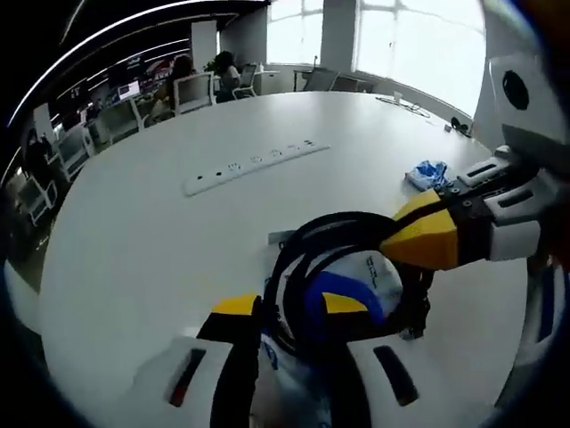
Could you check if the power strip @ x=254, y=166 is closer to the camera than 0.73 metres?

Yes.

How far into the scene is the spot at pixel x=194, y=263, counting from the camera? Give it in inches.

7.1

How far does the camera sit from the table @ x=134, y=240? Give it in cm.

19.3

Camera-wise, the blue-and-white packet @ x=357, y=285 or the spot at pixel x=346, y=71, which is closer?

blue-and-white packet @ x=357, y=285

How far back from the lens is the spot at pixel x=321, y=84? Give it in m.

1.108

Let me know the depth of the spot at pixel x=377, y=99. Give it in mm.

1004

